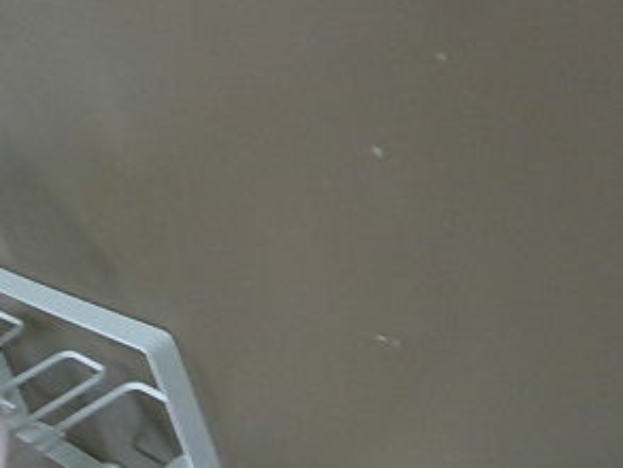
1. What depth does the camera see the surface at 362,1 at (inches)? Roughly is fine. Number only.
10
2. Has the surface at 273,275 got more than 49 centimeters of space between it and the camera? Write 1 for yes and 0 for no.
0
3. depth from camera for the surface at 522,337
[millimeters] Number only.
257
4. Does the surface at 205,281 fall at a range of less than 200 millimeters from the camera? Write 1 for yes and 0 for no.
0
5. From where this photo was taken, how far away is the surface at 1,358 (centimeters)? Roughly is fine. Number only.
59
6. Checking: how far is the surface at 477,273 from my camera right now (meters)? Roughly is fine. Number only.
0.26
